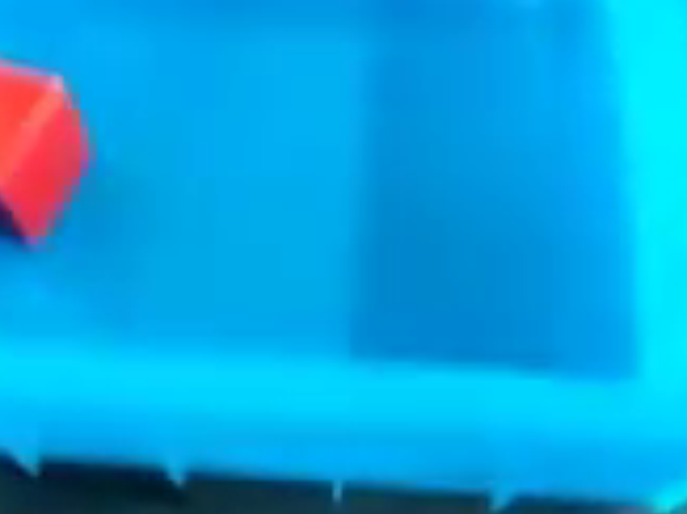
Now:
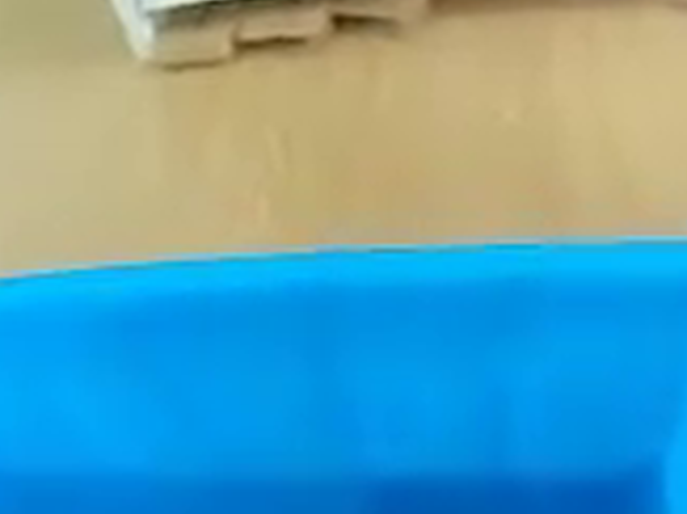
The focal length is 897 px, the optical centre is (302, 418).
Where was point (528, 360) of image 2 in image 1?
out of view
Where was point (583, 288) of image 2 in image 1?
out of view
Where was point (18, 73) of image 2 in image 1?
out of view
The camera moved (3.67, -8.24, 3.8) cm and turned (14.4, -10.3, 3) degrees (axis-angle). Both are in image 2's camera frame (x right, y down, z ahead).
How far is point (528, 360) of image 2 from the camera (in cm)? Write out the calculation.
Match in image 1: out of view, so can't triangulate
Depth by eye ~ 16.8 cm
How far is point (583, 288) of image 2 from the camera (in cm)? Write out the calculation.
Match in image 1: out of view, so can't triangulate
Depth by eye ~ 15.0 cm
